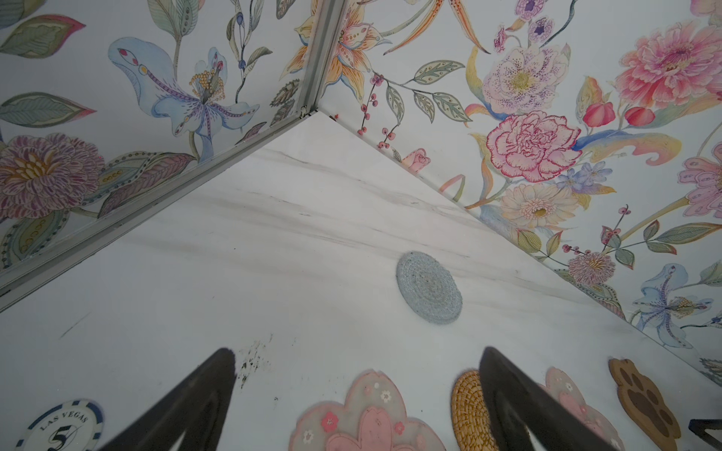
In this picture, how far from the camera is the spot at [200, 417]? No need to be exact.
8 centimeters from the camera.
From this vantage point, how far off is the spot at [313, 167]? No need to be exact.
Maybe 43 centimeters.
Range to the spot at [316, 19]? No need to be exact.
That's 47 centimeters.
Is the spot at [460, 49] out past 70 centimeters from the camera? Yes or no?
no
Depth reading at the spot at [655, 362]? No need to be exact.
I'd say 50 centimeters.
What's the range from the camera to the spot at [434, 217]? No need to be exact.
About 49 centimeters.
